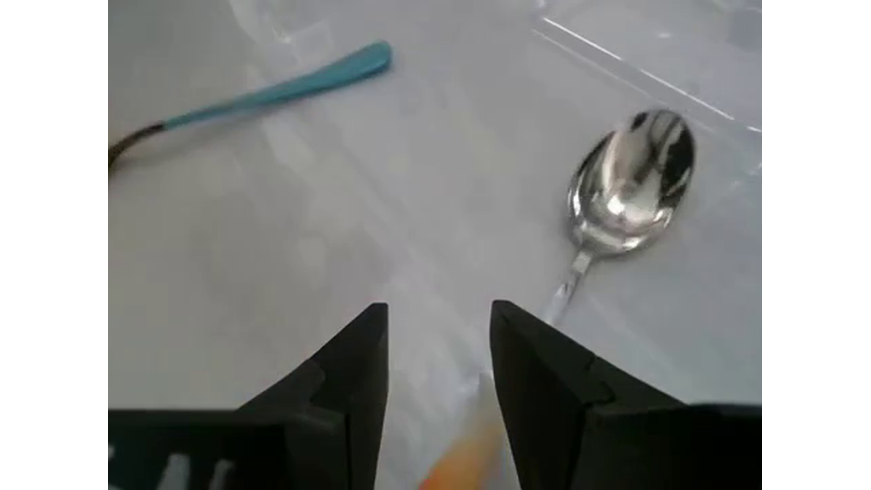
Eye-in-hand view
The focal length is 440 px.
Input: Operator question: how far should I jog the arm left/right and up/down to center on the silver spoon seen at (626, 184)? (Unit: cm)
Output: right 6.6 cm and up 2.4 cm
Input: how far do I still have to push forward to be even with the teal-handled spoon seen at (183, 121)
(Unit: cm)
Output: 12.1 cm
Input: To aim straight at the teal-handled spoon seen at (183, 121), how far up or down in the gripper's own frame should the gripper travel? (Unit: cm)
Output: up 3.8 cm
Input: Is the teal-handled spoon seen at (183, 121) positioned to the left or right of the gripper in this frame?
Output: left
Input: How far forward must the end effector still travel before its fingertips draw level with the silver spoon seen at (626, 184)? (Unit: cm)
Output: 4.5 cm
